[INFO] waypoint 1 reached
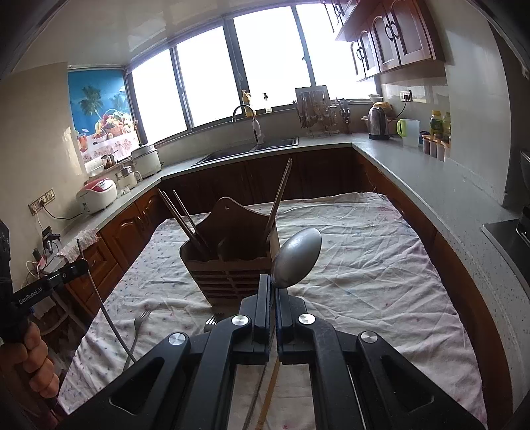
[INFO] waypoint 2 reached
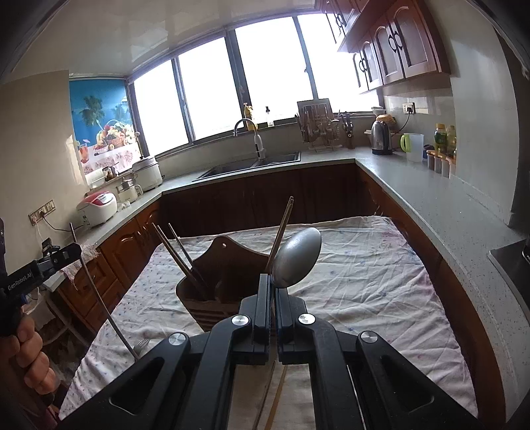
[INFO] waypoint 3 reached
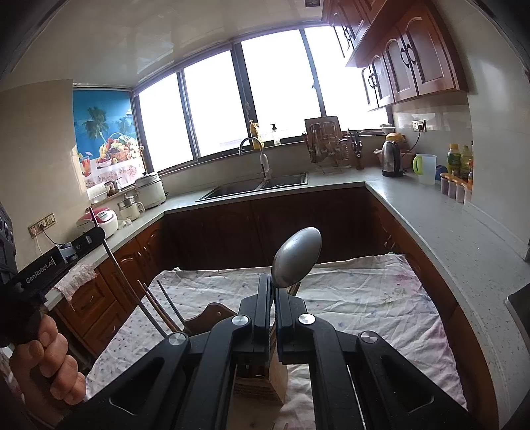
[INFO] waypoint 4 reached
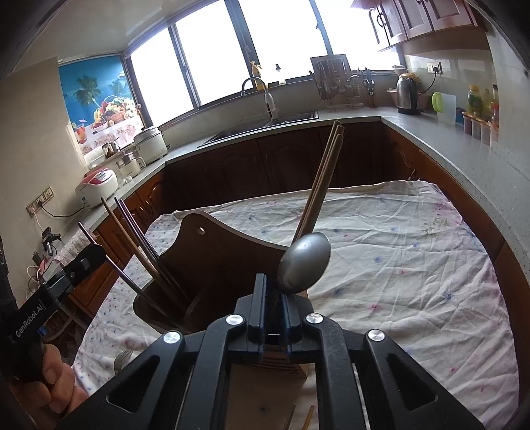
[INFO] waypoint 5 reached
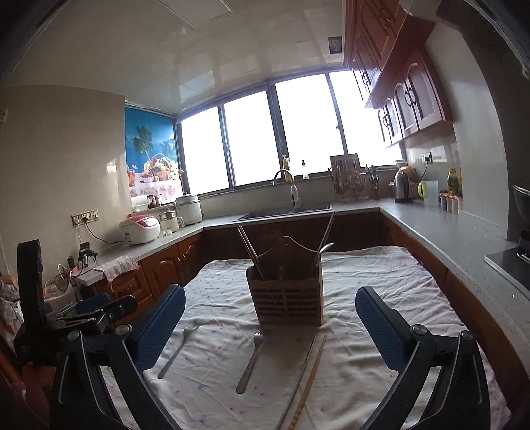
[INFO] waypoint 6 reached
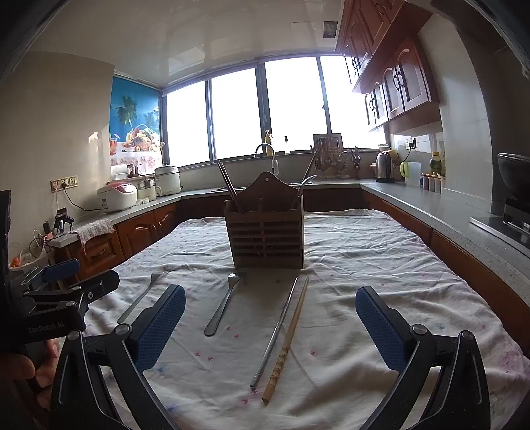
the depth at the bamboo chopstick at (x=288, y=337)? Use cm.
21.8 centimetres.
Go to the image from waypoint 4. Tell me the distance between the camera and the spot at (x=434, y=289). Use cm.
20.1 centimetres.
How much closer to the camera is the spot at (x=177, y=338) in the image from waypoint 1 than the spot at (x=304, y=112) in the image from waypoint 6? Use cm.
182.8 centimetres.
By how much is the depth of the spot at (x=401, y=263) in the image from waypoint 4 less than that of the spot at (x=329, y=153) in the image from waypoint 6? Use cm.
136.4 centimetres.
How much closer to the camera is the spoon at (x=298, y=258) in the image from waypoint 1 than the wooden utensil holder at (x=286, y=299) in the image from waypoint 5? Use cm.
29.0 centimetres.
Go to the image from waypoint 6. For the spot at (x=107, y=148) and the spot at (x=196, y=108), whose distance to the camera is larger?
The spot at (x=196, y=108).
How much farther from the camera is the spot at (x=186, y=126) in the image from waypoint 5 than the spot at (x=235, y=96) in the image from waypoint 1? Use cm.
65.9 centimetres.
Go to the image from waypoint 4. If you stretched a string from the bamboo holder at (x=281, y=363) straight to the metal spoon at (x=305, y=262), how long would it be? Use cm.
12.0 centimetres.
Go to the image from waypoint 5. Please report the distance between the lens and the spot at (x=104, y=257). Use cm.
110.0 centimetres.
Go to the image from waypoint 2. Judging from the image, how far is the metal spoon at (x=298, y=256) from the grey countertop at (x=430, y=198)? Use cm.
67.2 centimetres.
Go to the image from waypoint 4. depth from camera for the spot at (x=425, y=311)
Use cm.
18.6 centimetres.
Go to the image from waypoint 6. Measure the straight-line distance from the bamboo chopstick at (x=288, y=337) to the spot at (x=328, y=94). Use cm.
228.7 centimetres.
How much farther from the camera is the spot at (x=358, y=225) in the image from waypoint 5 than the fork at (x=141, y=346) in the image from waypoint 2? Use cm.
100.8 centimetres.
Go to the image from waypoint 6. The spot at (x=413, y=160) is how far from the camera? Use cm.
130.6 centimetres.
